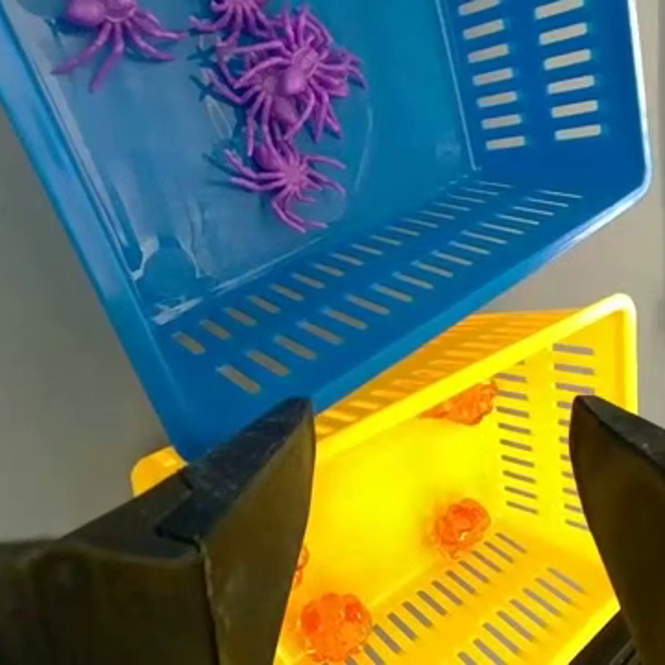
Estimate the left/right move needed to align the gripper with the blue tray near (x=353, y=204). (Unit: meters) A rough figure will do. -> left by 0.02 m
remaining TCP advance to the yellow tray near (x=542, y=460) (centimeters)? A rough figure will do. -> 9 cm
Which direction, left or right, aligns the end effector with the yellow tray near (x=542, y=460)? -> right
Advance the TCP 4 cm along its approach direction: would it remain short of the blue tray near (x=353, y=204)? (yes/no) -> yes
